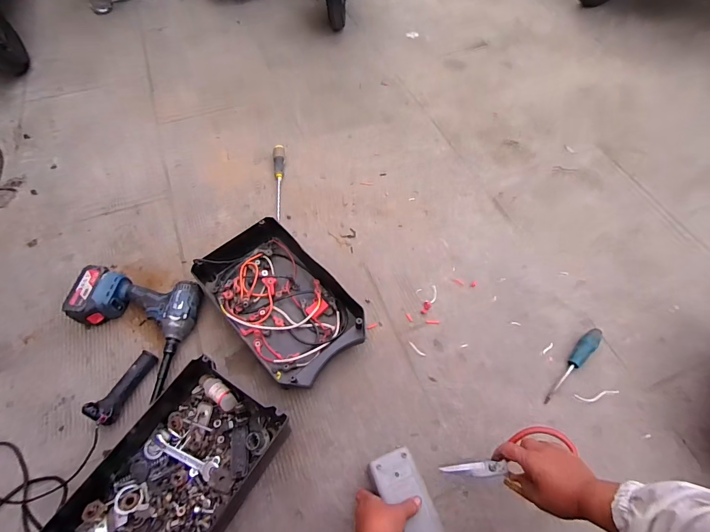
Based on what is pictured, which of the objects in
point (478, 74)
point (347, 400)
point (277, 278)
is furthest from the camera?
point (478, 74)

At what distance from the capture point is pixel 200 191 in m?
0.944

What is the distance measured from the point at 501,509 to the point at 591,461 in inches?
7.59

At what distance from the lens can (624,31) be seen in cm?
133.6

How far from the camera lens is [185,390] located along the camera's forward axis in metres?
0.673

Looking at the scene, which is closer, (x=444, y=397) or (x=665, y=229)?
(x=444, y=397)

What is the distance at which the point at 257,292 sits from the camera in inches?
31.44

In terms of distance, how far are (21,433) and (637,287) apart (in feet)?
4.213

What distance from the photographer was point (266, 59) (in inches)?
51.01

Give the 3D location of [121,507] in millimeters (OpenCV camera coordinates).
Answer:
(-373, 387, 584)

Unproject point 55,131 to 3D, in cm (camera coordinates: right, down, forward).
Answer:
(-87.1, -39.3, 106.6)

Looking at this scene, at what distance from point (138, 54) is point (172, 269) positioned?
88.3cm

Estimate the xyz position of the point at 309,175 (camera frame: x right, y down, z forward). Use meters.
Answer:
(-0.122, -0.243, 0.979)

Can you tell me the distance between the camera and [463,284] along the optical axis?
83.4 centimetres

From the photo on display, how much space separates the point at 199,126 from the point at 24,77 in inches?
26.55

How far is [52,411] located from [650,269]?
129.3cm

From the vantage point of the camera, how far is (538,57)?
130.7 centimetres

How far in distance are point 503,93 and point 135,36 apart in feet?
4.234

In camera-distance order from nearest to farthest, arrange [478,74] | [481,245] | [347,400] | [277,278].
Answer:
[347,400], [277,278], [481,245], [478,74]

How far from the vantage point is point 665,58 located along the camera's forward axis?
4.145 feet

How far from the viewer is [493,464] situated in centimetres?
57.9

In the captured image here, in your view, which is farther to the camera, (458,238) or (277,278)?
(458,238)

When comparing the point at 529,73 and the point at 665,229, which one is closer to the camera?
the point at 665,229
